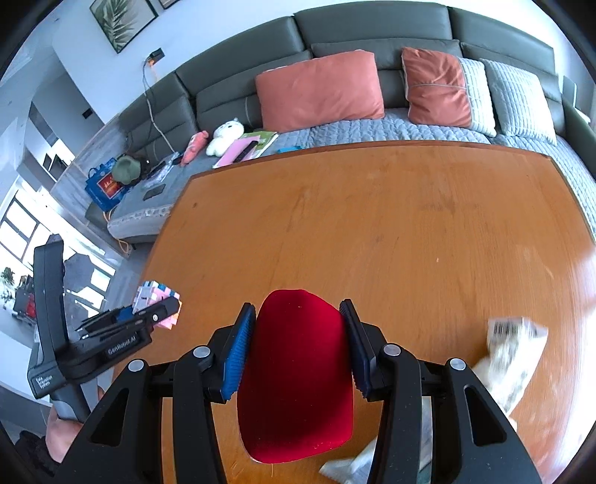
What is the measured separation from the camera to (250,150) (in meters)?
0.897

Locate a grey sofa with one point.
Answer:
[372, 29]

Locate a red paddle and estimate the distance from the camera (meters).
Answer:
[296,375], 0.078 meters

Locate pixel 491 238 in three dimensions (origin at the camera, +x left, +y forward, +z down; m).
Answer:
(-0.213, 0.185, -0.015)

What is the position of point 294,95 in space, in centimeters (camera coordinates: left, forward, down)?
(0.9, 81.1, -66.5)

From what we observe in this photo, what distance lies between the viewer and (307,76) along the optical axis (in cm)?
74.9

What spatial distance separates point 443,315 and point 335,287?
0.360ft

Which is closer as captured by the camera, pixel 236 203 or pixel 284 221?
pixel 284 221

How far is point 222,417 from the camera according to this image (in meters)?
0.182

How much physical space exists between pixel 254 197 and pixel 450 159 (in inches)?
11.67

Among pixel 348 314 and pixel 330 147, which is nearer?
pixel 348 314

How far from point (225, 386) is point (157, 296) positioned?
17.1cm

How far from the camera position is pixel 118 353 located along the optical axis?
0.110m

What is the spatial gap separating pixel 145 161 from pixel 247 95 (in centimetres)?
92.8

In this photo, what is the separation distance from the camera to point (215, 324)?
24.2cm

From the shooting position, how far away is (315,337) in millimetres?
88

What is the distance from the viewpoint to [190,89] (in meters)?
1.028

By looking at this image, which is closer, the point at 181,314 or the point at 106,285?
the point at 181,314

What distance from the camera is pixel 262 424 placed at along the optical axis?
68 millimetres
